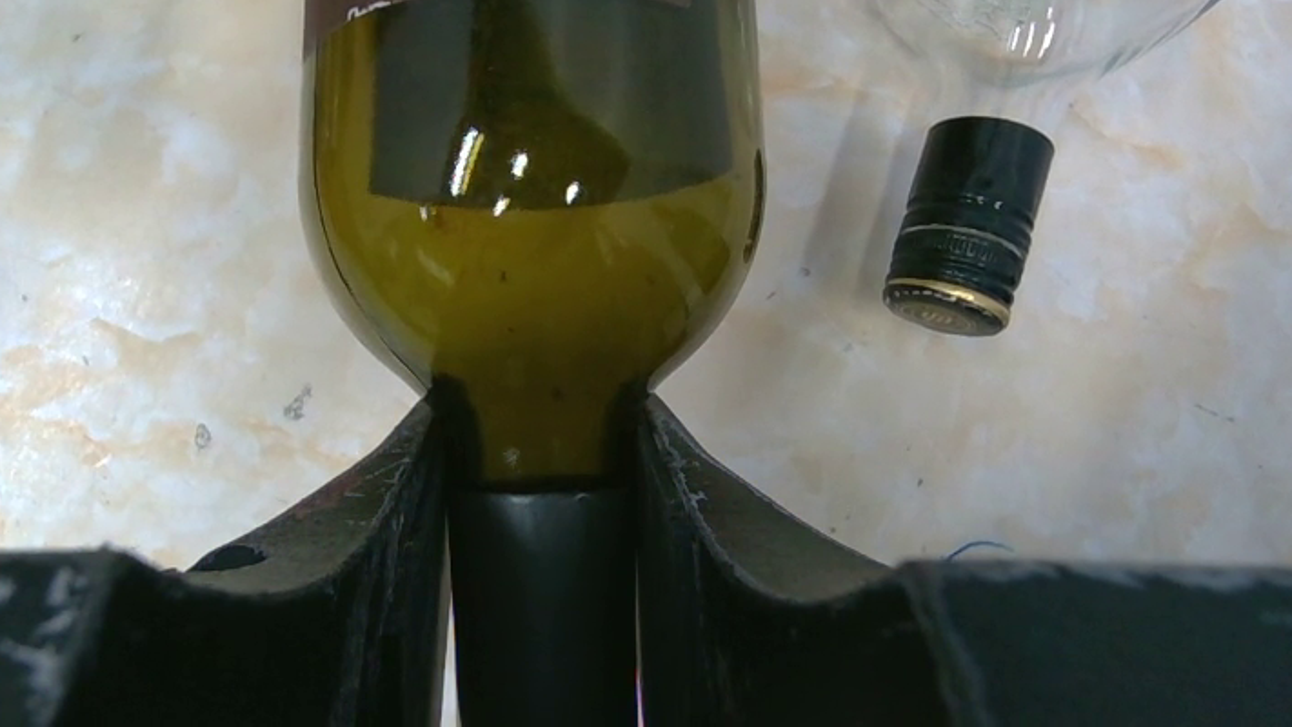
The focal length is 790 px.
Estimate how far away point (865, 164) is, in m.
0.229
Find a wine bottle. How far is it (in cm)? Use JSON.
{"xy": [533, 126], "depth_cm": 10.0}
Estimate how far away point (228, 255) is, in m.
0.210
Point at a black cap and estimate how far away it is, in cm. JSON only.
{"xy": [983, 171], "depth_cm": 18.2}
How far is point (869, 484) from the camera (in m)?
0.216
